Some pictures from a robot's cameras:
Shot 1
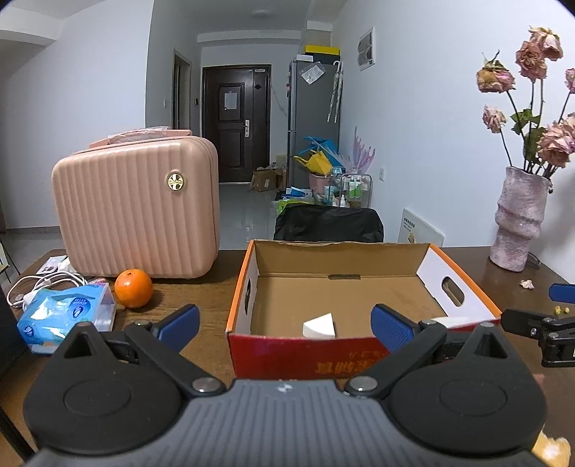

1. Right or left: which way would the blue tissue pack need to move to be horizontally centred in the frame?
right
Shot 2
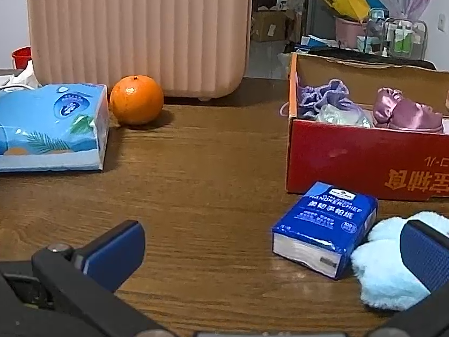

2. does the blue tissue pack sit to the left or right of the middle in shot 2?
right
